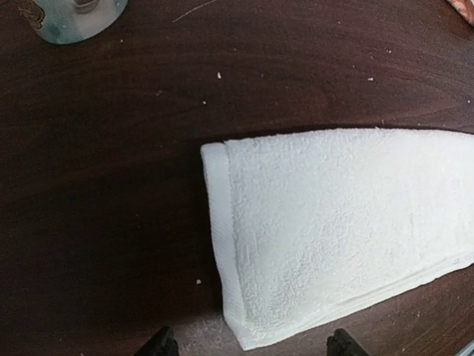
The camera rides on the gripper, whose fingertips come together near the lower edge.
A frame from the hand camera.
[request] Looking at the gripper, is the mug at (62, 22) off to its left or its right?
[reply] left
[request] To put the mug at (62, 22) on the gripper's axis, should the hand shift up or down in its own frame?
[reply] up
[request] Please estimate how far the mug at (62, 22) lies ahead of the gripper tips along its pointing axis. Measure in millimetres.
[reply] 80
